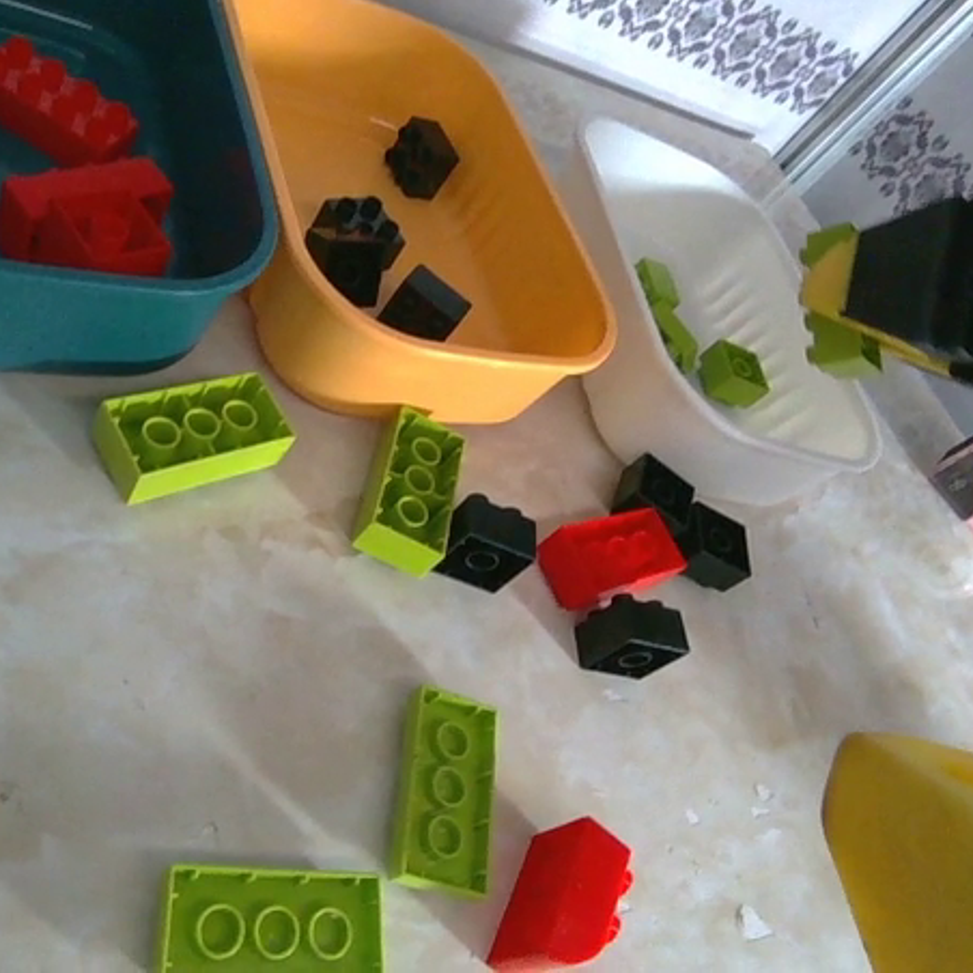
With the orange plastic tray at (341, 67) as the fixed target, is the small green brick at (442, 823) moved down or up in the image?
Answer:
Up
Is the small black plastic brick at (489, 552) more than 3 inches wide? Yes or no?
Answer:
No
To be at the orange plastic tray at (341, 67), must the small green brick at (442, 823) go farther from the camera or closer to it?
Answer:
Farther
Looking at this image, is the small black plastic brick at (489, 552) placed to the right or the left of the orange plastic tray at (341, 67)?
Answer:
Right
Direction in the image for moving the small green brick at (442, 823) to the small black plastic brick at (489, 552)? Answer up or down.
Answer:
Up
